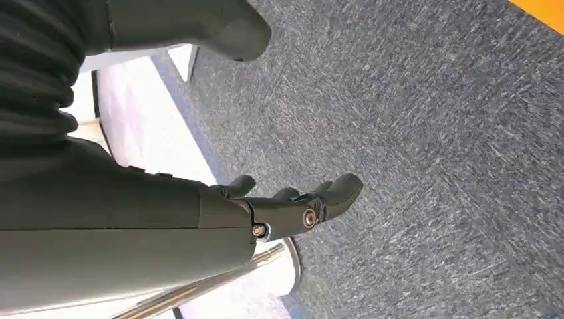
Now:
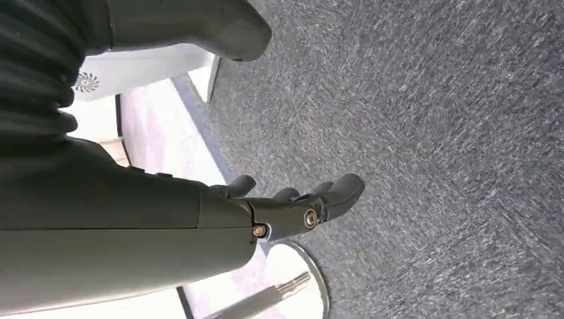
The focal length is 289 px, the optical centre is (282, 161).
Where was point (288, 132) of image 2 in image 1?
[265, 110]
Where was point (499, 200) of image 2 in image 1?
[442, 166]
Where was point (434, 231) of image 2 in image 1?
[390, 197]
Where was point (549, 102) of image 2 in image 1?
[481, 80]
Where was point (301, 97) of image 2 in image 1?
[277, 76]
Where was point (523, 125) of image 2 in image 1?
[461, 100]
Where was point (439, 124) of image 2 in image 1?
[396, 100]
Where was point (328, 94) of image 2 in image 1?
[301, 73]
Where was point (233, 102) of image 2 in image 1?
[212, 81]
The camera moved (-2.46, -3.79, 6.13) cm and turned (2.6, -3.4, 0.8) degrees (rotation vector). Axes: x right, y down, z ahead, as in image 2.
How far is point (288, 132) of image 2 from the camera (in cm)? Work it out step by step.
Same point in image 1: (265, 110)
Lens distortion: small
Corrected for the turn = (265, 110) rotated by (-2.6, 3.4, -0.8) degrees = (282, 124)
Shift in y = 124 - 132 = -8 px, too small to triangulate
Depth ≈ 100.6 cm
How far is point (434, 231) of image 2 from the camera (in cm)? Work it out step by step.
Same point in image 1: (390, 197)
Lens distortion: small
Corrected for the turn = (390, 197) rotated by (-2.6, 3.4, -0.8) degrees = (411, 210)
Shift in x = 411 - 434 = -23 px
Pixels from centre = 411 - 282 = 129 px
Depth = (focal length × move right - pixels from centre × move ahead) / shift = (289 × (-2.46) - 129 × 6.13) / (-23) = (-710.94 - 790.77) / (-23) = -1501.71 / (-23) = 65.3 cm
